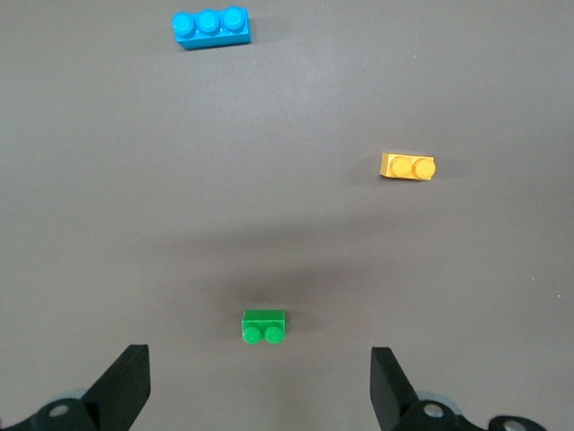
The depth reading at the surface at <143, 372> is 5.9 inches.
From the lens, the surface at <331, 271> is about 22.7 inches away.
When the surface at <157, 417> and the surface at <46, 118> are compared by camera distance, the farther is the surface at <157, 417>.
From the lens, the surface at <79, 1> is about 19.6 inches away.
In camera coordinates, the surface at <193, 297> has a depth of 22.9 inches.
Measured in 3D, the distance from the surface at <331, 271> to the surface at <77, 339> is 16.4 inches.
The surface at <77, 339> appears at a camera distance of 23.3 inches.
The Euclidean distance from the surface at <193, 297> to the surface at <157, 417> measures 8.9 inches.
